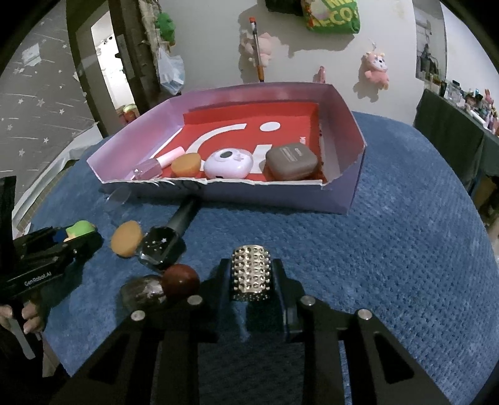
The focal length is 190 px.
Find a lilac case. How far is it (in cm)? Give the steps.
Location: (229, 163)
Opposite edges: (202, 163), (254, 163)
Size in pixels = 254 - 202 = 52 px
Actual size ~ 5.5 cm
Distance from the camera = focal length * actual size / size in pixels = 190 * 5.5 / 52 = 20.1 cm
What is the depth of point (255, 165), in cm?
21.5
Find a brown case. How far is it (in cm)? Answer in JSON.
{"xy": [291, 162], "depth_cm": 17.6}
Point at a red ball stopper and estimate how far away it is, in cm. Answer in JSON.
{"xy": [182, 280], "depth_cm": 11.3}
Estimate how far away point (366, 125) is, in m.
0.27
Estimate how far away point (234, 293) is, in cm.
10.5
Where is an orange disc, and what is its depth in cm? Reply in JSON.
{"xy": [186, 163], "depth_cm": 20.9}
